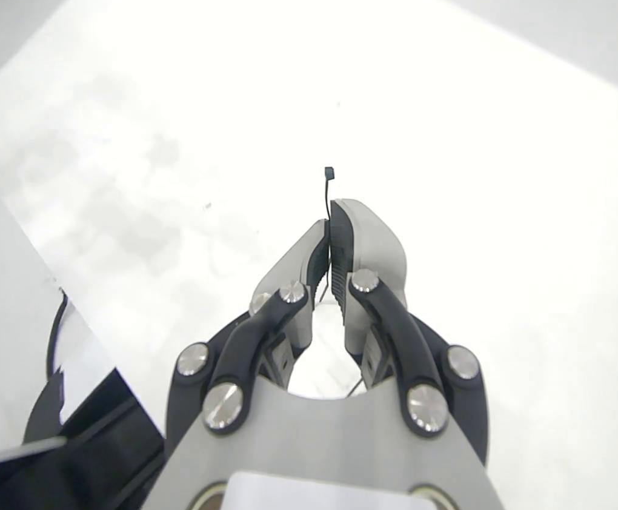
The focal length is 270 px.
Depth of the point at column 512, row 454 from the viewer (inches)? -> around 10.0 in
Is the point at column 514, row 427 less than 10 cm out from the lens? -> no
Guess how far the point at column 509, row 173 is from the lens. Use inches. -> around 10.0 in
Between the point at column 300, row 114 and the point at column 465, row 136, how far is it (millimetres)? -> around 195 mm
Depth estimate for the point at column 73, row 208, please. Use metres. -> around 0.398 m
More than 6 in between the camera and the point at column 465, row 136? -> yes
